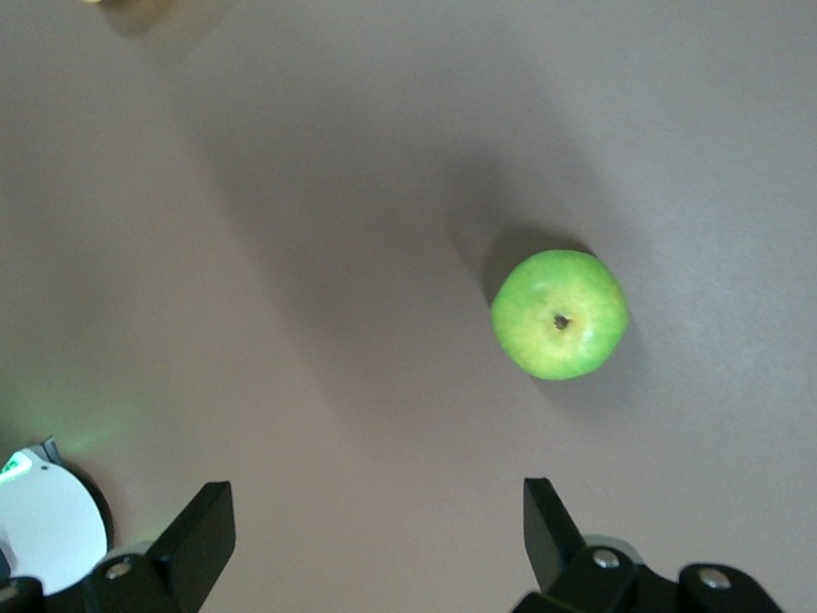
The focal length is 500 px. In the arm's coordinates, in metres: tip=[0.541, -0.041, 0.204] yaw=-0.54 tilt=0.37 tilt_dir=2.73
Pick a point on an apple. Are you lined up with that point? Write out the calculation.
Apple: at (561, 316)
Spot straight below the gripper: (496, 348)
Error right in the image ≈ 0.048 m
Error up in the image ≈ 0.037 m
Image right, in the arm's axes = (cos(yaw), sin(yaw)) = (cos(-0.54), sin(-0.54)) = (0.858, -0.514)
Image up, in the arm's axes = (-sin(yaw), cos(yaw)) = (0.514, 0.858)
Move = error right * image right + error up * image up = 0.048 * (0.858, -0.514) + 0.037 * (0.514, 0.858) = (0.060, 0.007) m
Goal = tip + move = (0.541, -0.041) + (0.060, 0.007) = (0.601, -0.034) m
Distance to move = sqrt(0.060^2 + 0.007^2) = 0.060 m
Lined up (within 0.02 m)? 0.060 >= 0.02, so no
